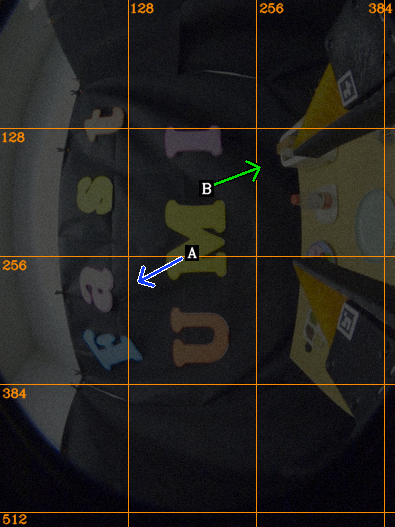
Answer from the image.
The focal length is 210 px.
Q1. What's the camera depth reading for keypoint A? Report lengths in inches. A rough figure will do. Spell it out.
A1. thirty-six inches

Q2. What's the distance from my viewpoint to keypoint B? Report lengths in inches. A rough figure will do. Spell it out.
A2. thirty-four inches

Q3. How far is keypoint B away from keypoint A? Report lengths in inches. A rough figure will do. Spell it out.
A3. thirty-three inches

